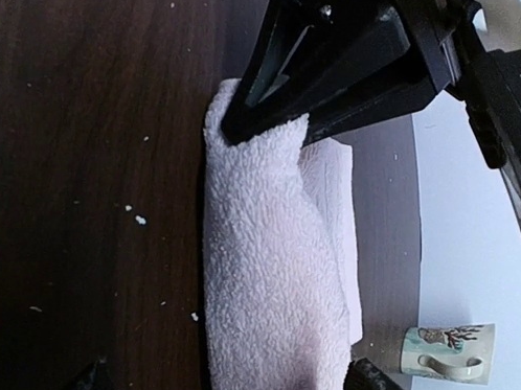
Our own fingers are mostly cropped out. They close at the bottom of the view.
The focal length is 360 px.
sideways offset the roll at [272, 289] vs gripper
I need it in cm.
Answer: Right by 1.5 cm
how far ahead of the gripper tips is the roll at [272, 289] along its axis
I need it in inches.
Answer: About 1.4 in
